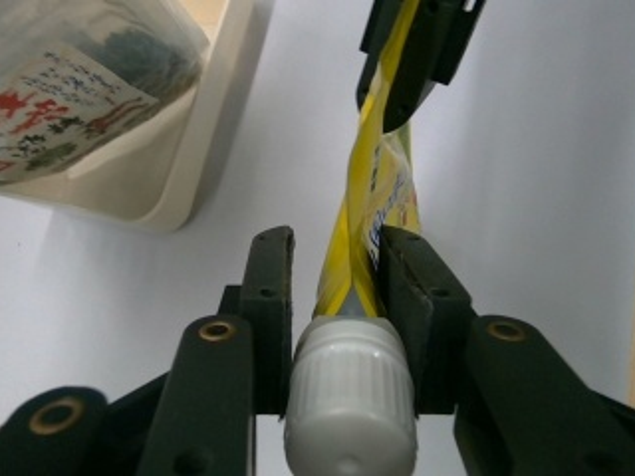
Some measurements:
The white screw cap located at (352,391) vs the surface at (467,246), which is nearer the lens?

Measured from the camera, the closer of the white screw cap located at (352,391) and the surface at (467,246) is the white screw cap located at (352,391).

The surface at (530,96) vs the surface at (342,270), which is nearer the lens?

Measured from the camera, the closer of the surface at (530,96) and the surface at (342,270) is the surface at (342,270).

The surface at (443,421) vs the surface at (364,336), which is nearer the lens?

Measured from the camera, the closer of the surface at (443,421) and the surface at (364,336) is the surface at (364,336).

